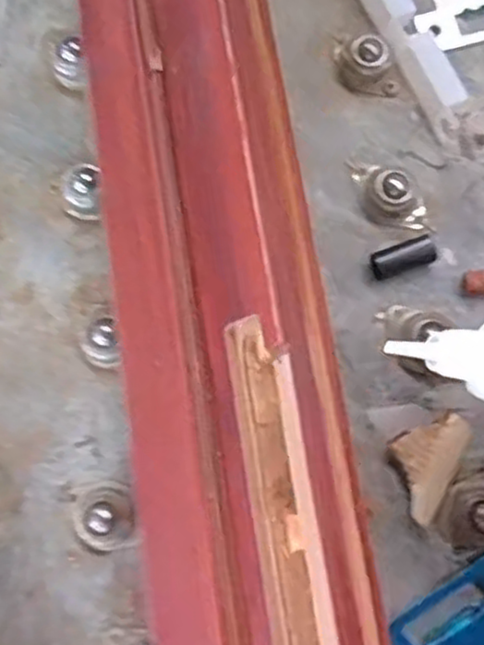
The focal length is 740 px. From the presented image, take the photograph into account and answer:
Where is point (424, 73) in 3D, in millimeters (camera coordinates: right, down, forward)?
(96, -131, 380)

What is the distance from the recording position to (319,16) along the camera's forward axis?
405 millimetres

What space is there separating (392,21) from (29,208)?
0.217m

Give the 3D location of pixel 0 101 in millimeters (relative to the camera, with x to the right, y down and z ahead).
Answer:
(-133, -122, 399)

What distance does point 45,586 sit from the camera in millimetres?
355

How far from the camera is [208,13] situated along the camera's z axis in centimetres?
27.3

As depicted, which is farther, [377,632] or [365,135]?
[365,135]

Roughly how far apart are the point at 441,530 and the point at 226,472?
0.137 meters

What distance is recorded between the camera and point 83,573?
35.7cm

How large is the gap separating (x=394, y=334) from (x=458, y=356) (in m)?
0.126

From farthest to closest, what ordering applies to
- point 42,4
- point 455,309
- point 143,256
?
point 42,4
point 455,309
point 143,256

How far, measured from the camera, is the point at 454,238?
14.92 inches

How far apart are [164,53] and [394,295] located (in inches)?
6.48

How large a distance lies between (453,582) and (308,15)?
1.001 ft

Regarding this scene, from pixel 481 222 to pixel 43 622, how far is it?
0.290 m

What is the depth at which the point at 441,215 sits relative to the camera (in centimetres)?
38.1

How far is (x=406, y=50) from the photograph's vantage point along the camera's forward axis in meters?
0.384

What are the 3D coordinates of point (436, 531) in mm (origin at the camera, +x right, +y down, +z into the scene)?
(92, 98, 355)

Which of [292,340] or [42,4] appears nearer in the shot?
[292,340]

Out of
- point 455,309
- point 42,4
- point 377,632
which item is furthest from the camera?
point 42,4

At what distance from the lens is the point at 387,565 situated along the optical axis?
350mm

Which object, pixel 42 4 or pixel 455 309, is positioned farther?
pixel 42 4

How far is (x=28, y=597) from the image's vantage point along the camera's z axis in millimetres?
353
